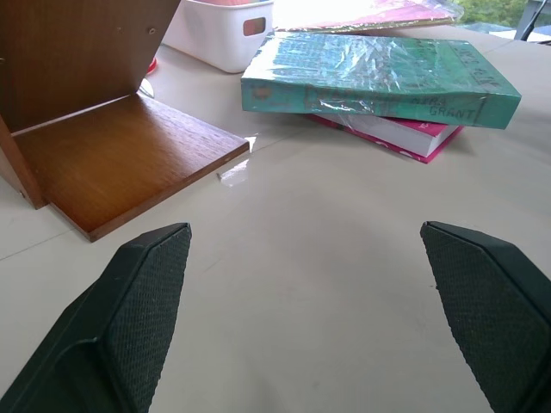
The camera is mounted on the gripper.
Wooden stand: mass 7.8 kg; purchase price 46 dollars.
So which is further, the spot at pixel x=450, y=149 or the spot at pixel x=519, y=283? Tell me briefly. My answer is the spot at pixel x=450, y=149.
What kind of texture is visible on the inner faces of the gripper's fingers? A fine, mesh-like texture.
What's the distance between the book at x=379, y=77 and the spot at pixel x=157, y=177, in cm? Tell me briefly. 21.1 centimetres or so.
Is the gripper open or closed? The gripper is open.
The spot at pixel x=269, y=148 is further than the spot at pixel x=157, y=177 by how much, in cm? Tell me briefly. The spot at pixel x=269, y=148 is 4.0 centimetres farther back.
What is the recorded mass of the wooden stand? The recorded mass of the wooden stand is 7.8 kg.
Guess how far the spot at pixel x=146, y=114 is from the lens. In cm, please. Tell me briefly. The spot at pixel x=146, y=114 sits about 32.4 centimetres away.
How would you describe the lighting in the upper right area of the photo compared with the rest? Brighter, with daylight.
